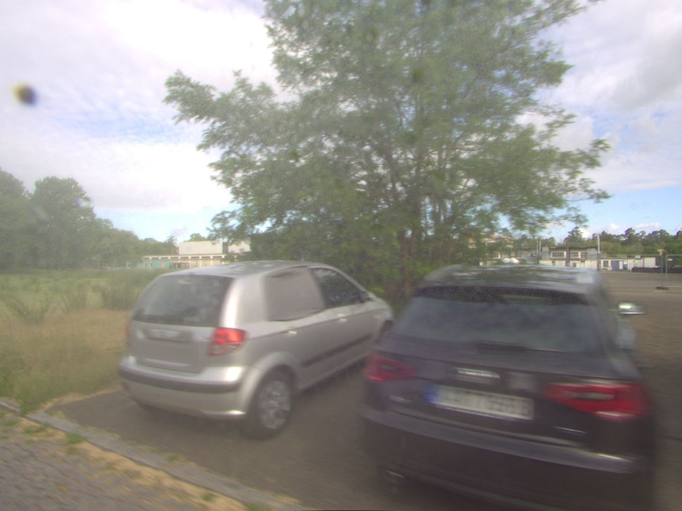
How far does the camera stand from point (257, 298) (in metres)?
3.71

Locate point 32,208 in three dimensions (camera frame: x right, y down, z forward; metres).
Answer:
(-35.21, -5.09, 47.98)

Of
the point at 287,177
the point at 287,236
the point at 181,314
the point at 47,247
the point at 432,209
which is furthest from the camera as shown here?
the point at 47,247

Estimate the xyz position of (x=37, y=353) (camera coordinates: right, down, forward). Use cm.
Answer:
(-448, 139, 618)

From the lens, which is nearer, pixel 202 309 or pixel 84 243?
pixel 202 309

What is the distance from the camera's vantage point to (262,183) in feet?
26.7

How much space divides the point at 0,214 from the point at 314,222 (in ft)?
217

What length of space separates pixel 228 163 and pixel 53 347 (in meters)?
3.91

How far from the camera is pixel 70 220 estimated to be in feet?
167

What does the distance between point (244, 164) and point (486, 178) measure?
4.59 meters

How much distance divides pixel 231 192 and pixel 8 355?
6.34m

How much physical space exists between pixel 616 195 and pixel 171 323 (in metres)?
12.4

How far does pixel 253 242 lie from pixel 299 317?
195 inches

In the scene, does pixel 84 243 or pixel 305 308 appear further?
pixel 84 243

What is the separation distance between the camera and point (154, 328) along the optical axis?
3665 millimetres

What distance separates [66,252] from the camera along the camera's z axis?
5175 cm

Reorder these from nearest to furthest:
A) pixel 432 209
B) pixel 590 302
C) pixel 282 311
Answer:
pixel 590 302
pixel 282 311
pixel 432 209

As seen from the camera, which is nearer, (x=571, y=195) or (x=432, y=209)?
(x=571, y=195)

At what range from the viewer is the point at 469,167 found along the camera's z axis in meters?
9.06

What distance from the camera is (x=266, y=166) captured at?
283 inches

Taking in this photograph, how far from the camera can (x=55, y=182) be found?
4916 centimetres

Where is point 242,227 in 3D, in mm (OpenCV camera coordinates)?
(-2124, -574, 9065)

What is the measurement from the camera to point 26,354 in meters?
6.21
